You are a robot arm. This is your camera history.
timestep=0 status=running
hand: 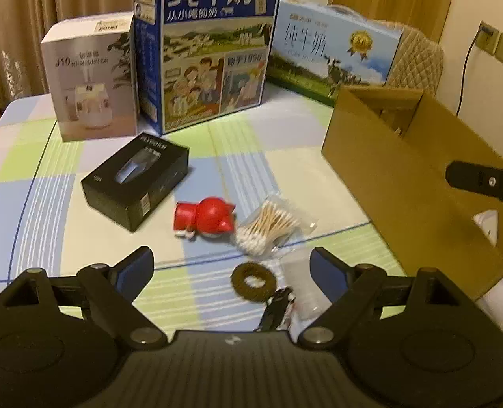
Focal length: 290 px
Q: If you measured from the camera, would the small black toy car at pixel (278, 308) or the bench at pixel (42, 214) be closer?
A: small black toy car
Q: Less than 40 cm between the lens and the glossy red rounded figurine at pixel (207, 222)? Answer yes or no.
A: yes
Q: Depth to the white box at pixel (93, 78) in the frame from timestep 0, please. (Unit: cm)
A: 35
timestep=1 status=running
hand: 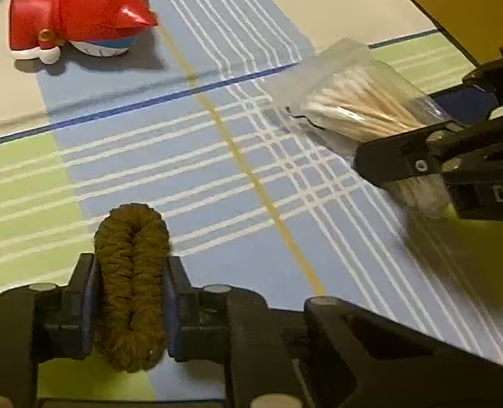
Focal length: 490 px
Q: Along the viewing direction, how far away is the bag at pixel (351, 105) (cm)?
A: 22
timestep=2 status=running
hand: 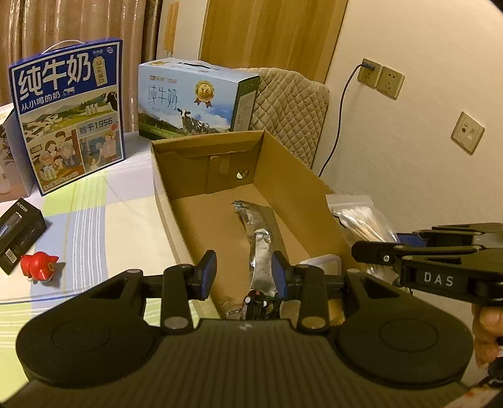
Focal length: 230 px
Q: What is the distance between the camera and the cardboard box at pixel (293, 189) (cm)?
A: 40
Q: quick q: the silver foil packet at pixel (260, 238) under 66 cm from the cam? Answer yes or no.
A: yes
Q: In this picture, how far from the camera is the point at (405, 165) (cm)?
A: 61
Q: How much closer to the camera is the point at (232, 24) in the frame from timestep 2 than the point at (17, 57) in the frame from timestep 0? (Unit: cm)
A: 46
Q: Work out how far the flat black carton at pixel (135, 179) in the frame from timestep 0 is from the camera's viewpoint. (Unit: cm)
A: 33
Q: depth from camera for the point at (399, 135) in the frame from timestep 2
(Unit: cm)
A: 61
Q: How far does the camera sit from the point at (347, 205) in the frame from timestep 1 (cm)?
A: 21
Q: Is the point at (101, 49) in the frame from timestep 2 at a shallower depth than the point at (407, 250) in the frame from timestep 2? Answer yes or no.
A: no
